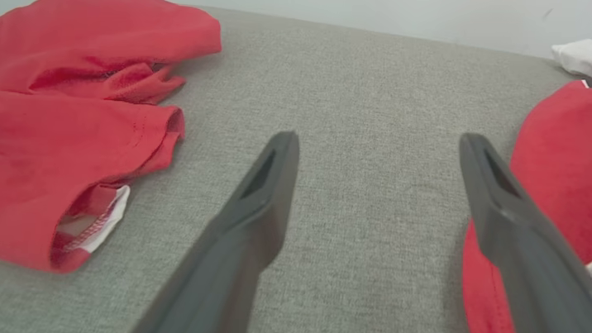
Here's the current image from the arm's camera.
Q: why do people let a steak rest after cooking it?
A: resting lets the juices settle back into the meat so fewer run out when you cut it.
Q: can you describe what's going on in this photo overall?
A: two dark gripper fingers reach out over a grey surface with a pale wall or backdrop behind it. red cloth items lie on the left and right sides, with a clear stretch of surface between them. a bit of something white also pokes in at the top right.
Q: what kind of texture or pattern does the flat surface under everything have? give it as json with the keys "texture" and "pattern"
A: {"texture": "woven, slightly grainy", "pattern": "fine speckled"}
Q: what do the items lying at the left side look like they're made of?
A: soft fabric
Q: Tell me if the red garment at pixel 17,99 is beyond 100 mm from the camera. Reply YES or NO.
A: YES
